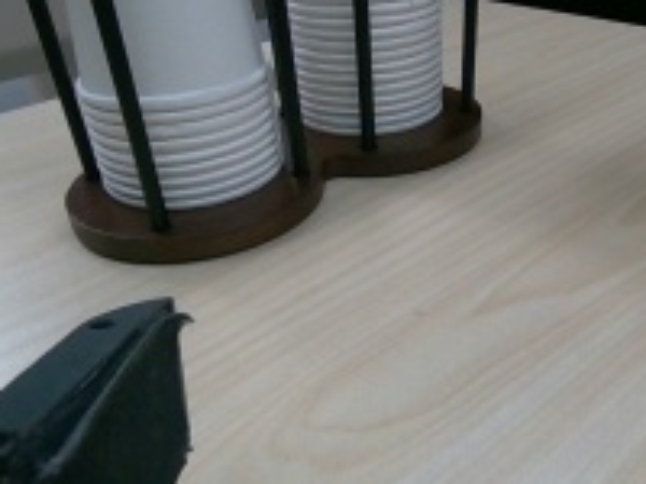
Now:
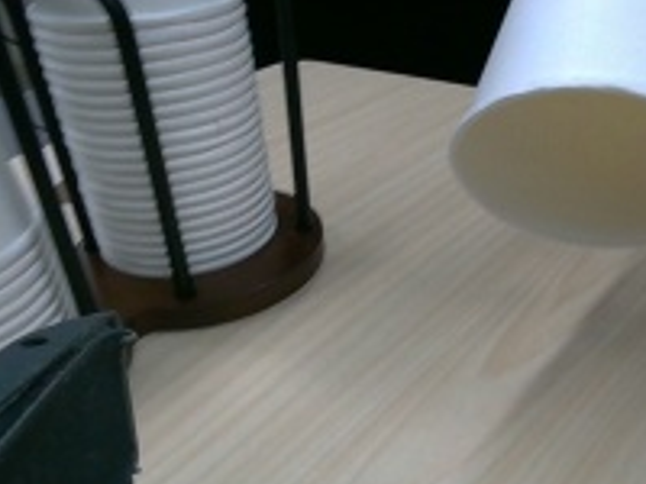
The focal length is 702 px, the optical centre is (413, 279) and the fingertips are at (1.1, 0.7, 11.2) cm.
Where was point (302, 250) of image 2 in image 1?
[463, 125]
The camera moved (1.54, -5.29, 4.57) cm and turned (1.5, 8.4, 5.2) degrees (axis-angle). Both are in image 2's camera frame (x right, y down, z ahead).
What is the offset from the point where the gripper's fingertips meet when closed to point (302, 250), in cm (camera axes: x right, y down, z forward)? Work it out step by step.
Same point in image 1: (463, 125)
Lens distortion: small
Corrected for the turn = (463, 125) rotated by (-1.5, -8.4, -5.2) degrees = (347, 145)
Disparity in y = 145 - 250 = -105 px
Pixels from centre = 145 - 279 = -134 px
Depth = (focal length × move down - pixels from centre × move ahead) / disparity = (702 × (-5.29) - (-134) × 4.57) / (-105) = (-3713.58 - (-612.38)) / (-105) = -3101.2 / (-105) = 29.5 cm
Right of the camera = (x - centre x) × depth / focal length = (302 - 413) × 29.5 / 702 = -4.7 cm
Down from the camera = (y - centre y) × depth / focal length = (250 - 279) × 29.5 / 702 = -1.2 cm
Offset = (right, down, depth) - fingertips = (-4.7, -1.2, 29.5) - (1.1, 0.7, 11.2) = (-5.8, -1.9, 18.3) cm
Between the fingers? no
